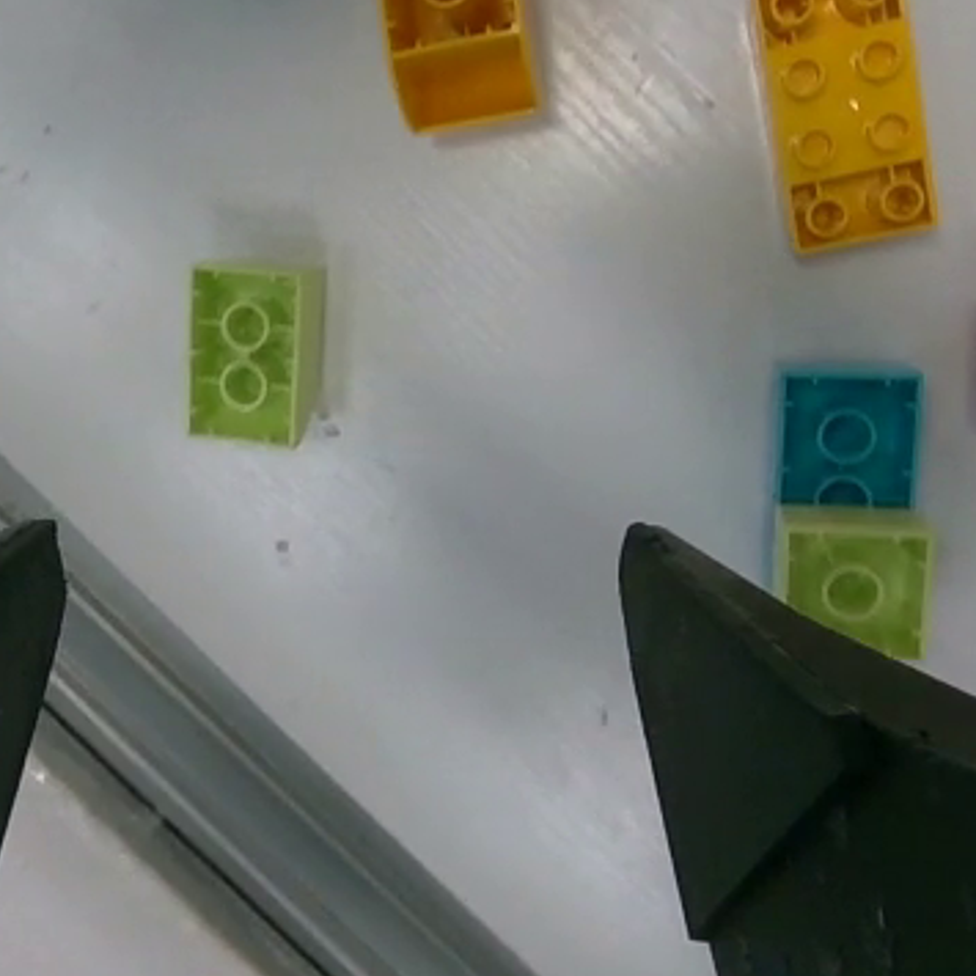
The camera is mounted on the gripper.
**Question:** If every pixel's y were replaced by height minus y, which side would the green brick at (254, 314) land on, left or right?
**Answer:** Left

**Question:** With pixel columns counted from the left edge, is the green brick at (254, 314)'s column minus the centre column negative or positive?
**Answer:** Negative

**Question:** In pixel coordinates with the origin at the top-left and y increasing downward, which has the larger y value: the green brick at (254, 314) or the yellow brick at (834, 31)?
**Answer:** The green brick

